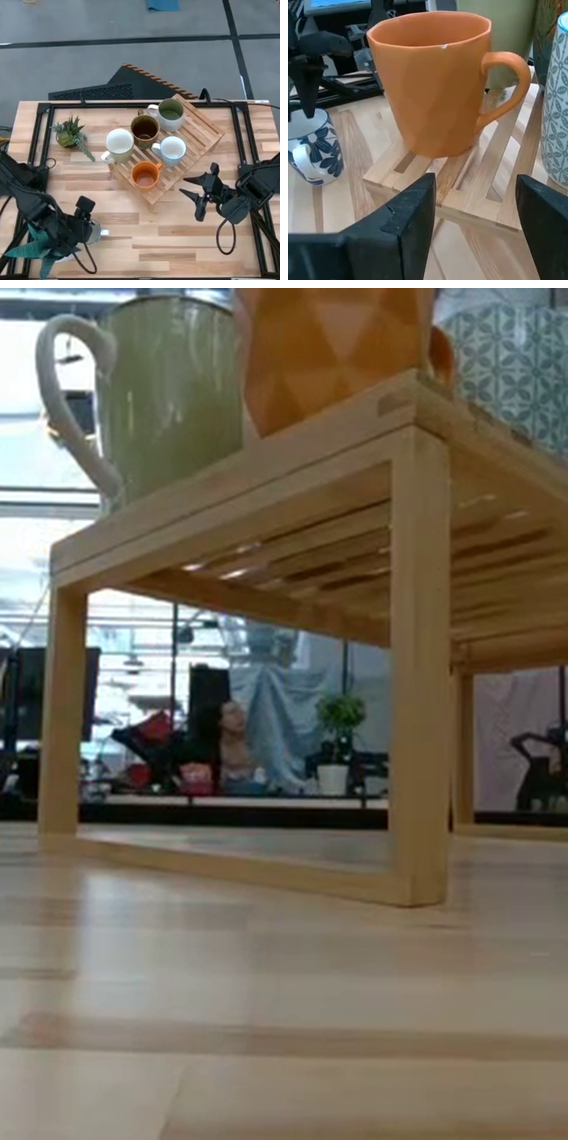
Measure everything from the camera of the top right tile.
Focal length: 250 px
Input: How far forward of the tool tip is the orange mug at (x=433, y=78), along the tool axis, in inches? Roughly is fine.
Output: Approx. 3 in.
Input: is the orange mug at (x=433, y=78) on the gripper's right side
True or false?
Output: False
